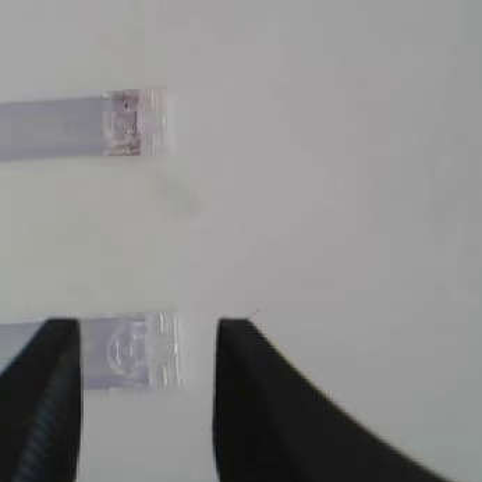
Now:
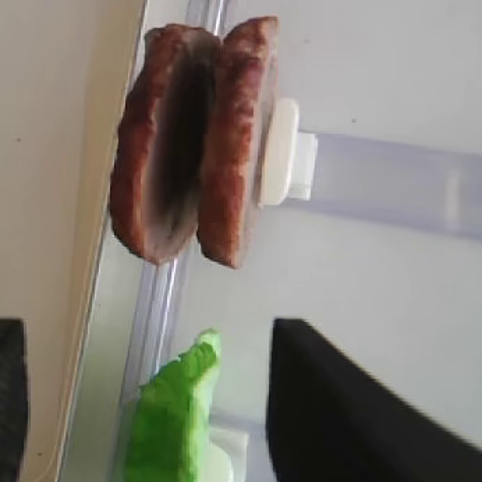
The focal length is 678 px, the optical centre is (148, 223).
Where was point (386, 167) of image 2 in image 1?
[13, 122]
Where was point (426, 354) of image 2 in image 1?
[61, 244]
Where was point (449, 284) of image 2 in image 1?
[69, 191]
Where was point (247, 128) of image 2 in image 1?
out of view
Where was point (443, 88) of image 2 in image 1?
[43, 64]
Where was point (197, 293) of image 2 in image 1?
out of view
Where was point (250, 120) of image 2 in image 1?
out of view
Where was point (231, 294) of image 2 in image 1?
out of view
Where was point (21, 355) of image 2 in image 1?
on the gripper
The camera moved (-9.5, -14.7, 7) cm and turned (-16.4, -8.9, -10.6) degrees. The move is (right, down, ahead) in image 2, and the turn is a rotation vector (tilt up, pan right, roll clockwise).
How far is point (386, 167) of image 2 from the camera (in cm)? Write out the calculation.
Match in image 1: (13, 122)
Lens distortion: small
Without the rotation = (13, 122) rotated by (16.4, 8.9, 10.6) degrees = (154, -103)
Shift in y = -103 − 167 = -270 px
Pixels from centre = -103 − 223 = -326 px
Depth = (focal length × move down − pixels from centre × move ahead) / shift = (678 × (-14.7) − (-326) × 7) / (-270) = (-9966.6 − (-2282)) / (-270) = -7684.6 / (-270) = 28.5 cm
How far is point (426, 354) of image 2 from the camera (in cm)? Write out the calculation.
Match in image 1: (61, 244)
Lens distortion: small
Without the rotation = (61, 244) rotated by (16.4, 8.9, 10.6) degrees = (182, 40)
Shift in y = 40 − 354 = -314 px
Pixels from centre = 40 − 223 = -183 px
Depth = (focal length × move down − pixels from centre × move ahead) / shift = (678 × (-14.7) − (-183) × 7) / (-314) = (-9966.6 − (-1281)) / (-314) = -8685.6 / (-314) = 27.7 cm
